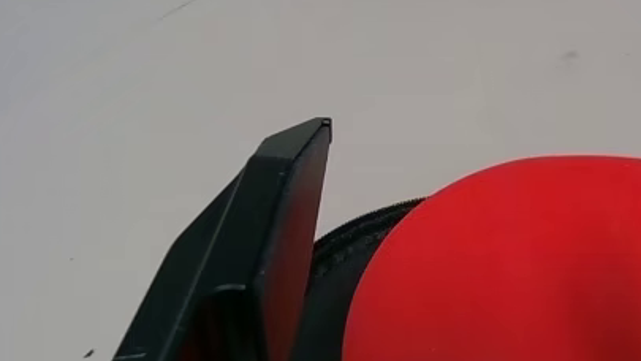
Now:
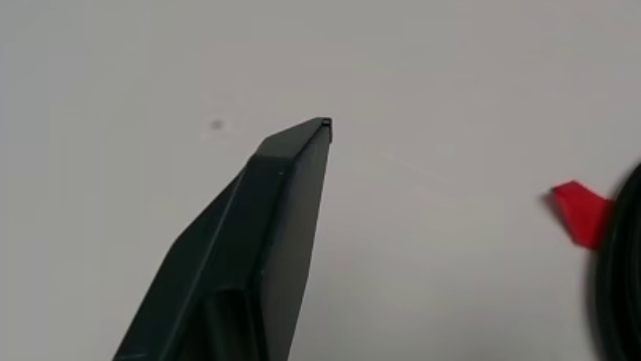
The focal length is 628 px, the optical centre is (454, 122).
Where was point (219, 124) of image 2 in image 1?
[79, 359]
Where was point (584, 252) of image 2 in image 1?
out of view
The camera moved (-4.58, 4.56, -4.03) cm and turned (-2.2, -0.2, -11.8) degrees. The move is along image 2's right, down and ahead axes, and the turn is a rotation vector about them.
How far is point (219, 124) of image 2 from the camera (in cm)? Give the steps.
Same point in image 1: (79, 359)
Lens distortion: small
With the camera's turn undone = (79, 359) rotated by (2.2, 0.2, 11.8) degrees = (49, 252)
Parallax in x = 49 − 219 = -170 px
Pixels from centre = 49 − 454 = -405 px
Depth = (focal length × move right − pixels from centre × move ahead) ÷ parallax = (628 × (-4.58) − (-405) × (-4.03)) ÷ (-170) = (-2876.24 − 1632.15) ÷ (-170) = -4508.39 ÷ (-170) = 26.5 cm
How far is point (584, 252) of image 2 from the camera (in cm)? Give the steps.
Same point in image 1: out of view, so can't triangulate
Estimated depth ≈ 23.6 cm
